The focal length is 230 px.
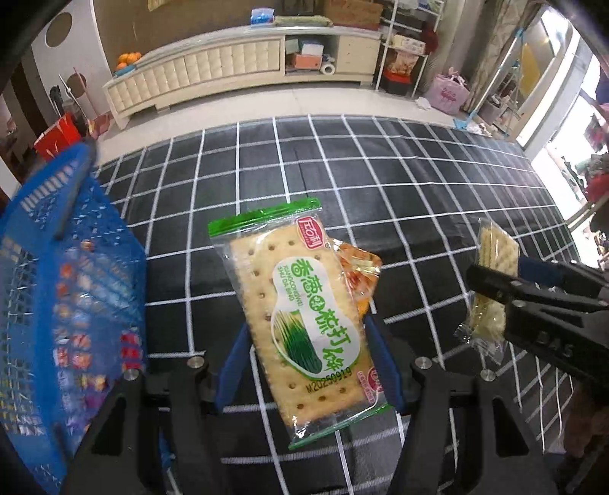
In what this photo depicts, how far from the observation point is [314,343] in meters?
0.106

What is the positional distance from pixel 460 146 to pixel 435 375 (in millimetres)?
370

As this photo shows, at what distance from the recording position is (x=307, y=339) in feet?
0.349

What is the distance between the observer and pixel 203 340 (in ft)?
0.502

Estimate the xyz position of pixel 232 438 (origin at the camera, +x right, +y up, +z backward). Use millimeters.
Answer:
(-53, -129, -121)

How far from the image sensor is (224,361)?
0.255 feet

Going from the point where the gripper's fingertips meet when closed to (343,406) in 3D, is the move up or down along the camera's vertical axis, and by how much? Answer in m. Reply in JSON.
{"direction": "down", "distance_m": 0.039}

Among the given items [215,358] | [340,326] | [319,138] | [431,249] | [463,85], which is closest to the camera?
[215,358]

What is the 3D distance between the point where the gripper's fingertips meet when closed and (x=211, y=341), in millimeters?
79

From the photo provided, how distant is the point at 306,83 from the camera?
3.526 ft

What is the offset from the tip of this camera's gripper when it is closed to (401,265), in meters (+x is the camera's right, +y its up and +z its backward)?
(0.081, 0.027, -0.058)

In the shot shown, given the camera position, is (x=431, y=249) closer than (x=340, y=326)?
No

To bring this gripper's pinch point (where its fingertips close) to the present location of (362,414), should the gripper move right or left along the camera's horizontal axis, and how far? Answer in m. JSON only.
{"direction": "right", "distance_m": 0.028}

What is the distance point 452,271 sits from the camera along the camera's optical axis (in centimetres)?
18.9

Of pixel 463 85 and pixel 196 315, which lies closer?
pixel 196 315

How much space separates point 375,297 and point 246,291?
0.349 feet

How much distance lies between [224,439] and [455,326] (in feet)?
0.674

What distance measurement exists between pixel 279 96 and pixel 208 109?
0.368m

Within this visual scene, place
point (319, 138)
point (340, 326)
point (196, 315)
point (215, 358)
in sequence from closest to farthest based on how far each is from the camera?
1. point (215, 358)
2. point (340, 326)
3. point (196, 315)
4. point (319, 138)

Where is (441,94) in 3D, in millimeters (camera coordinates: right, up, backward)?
(830, 1001, -1008)

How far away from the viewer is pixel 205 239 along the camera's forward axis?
0.189 m

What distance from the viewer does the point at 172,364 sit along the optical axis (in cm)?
14.2

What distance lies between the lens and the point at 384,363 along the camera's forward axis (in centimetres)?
8.3

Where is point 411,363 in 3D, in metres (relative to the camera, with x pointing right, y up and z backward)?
(0.038, -0.040, -0.073)

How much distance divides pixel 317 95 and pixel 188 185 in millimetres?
1109

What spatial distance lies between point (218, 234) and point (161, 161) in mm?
203

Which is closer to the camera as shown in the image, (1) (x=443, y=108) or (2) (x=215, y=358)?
(2) (x=215, y=358)
